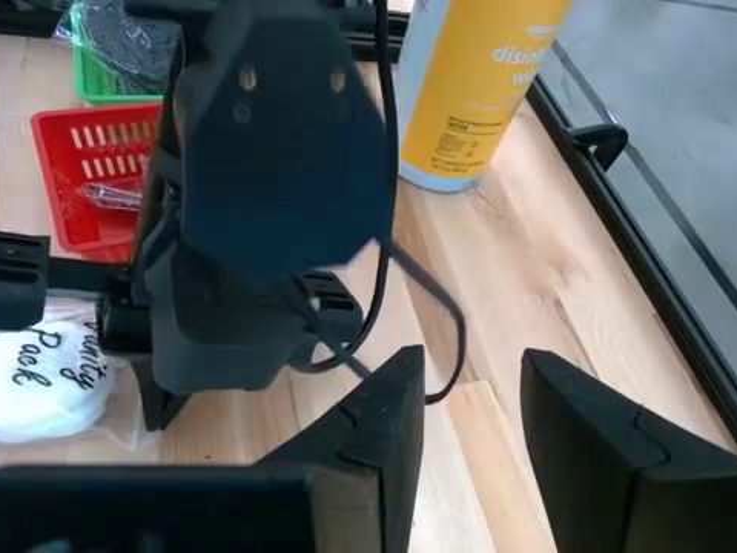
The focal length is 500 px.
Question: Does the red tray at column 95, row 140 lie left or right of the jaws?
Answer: Hmm, left.

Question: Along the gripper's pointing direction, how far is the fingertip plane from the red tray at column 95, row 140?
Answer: 25.1 centimetres more.

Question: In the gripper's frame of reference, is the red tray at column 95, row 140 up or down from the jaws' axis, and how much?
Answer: It's 2.6 centimetres up in the gripper's frame.

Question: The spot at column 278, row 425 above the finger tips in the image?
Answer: No.

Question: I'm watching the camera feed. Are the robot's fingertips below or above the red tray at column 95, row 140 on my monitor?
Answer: The robot's fingertips appear below the red tray at column 95, row 140 in the image.

